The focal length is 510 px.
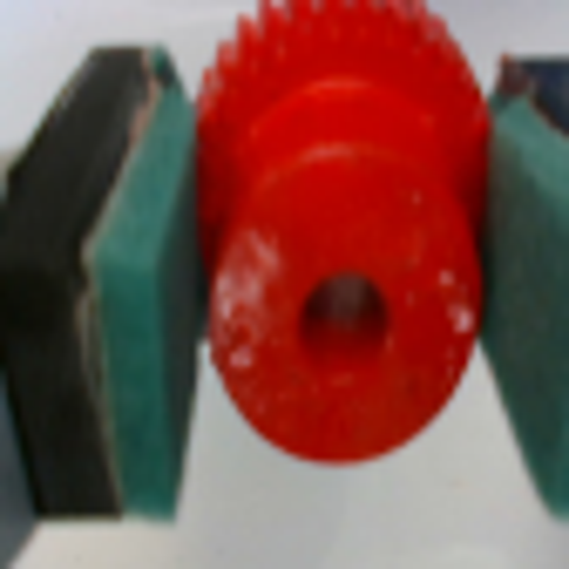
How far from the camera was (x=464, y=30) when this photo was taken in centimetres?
30.4

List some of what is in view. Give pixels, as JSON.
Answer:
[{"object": "red gear", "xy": [342, 267]}]

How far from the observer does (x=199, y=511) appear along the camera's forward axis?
32.7 cm
